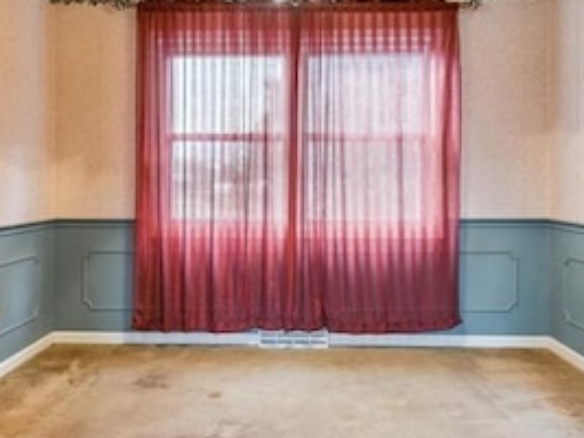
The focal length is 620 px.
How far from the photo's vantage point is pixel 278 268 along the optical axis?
461 cm

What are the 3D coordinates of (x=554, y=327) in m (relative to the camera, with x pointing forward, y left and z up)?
(4.62, -1.89, -0.77)

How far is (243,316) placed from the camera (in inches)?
183

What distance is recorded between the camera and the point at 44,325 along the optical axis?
4.62 metres

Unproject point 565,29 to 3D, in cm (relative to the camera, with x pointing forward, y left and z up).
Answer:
(429, -188, 131)

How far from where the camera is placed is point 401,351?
459 centimetres

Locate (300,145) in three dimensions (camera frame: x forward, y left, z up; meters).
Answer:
(4.53, -0.06, 0.54)

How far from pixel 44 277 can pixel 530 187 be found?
3652 millimetres

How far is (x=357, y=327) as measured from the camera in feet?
15.2

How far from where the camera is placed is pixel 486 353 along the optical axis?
4524mm

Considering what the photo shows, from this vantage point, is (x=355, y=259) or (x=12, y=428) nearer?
(x=12, y=428)

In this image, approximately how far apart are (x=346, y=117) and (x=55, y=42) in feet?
7.52

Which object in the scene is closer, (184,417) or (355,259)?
(184,417)

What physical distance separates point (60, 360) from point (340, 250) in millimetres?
2091

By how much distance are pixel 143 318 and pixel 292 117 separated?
1.85 m

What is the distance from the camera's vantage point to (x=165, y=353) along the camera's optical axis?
445cm

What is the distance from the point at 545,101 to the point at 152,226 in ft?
10.0

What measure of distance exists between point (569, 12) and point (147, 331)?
376cm

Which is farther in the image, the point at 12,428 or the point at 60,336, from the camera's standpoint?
the point at 60,336

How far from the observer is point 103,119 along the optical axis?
4.69m

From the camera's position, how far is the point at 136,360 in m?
4.29
